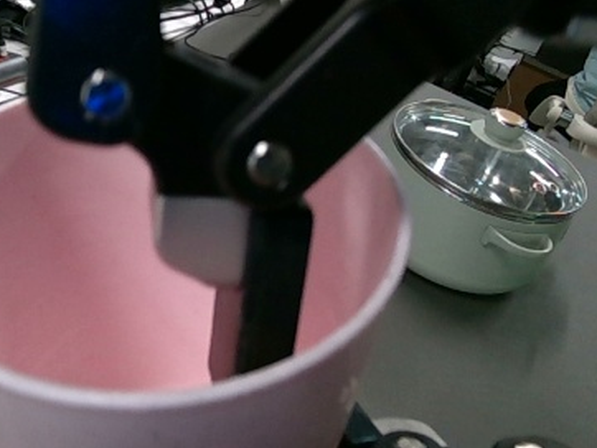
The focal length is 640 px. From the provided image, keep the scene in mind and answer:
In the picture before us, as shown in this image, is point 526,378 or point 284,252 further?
point 526,378

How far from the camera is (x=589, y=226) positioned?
1028 millimetres

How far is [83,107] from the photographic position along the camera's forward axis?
0.260 feet

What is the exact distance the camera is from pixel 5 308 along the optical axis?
0.386ft

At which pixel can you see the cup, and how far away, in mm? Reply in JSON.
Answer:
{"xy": [99, 338], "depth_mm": 149}

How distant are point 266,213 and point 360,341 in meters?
0.022

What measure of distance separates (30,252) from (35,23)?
5.9 centimetres

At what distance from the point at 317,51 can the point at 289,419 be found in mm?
48

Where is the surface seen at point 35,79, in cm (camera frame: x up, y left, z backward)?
(1.8, 3.4, -7.7)

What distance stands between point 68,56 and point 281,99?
0.092 ft

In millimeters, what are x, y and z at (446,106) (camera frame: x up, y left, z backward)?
(153, -187, -839)

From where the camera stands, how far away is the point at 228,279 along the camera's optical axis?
0.100 metres

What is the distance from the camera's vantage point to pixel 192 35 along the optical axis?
1120mm

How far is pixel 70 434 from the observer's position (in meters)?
0.077

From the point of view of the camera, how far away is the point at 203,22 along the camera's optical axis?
3.865 ft

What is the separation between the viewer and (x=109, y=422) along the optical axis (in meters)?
0.075

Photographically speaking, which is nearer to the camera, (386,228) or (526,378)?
(386,228)
